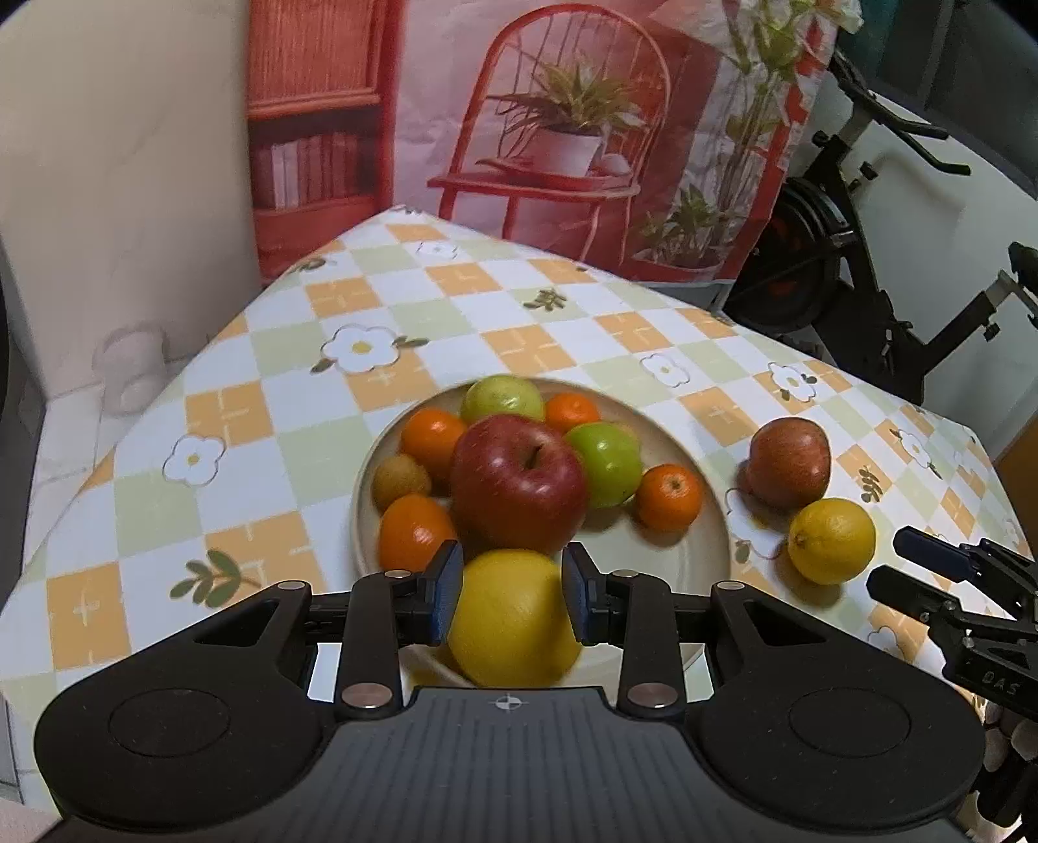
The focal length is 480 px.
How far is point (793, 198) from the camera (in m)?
1.088
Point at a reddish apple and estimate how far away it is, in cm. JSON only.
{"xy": [788, 464], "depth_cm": 26.2}
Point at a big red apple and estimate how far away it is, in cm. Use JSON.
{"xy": [519, 485], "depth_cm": 19.5}
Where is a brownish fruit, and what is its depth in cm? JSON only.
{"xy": [401, 480], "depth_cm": 22.2}
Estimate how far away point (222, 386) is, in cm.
27.7
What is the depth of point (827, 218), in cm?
102.1
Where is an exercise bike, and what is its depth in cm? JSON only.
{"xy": [843, 260], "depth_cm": 107.5}
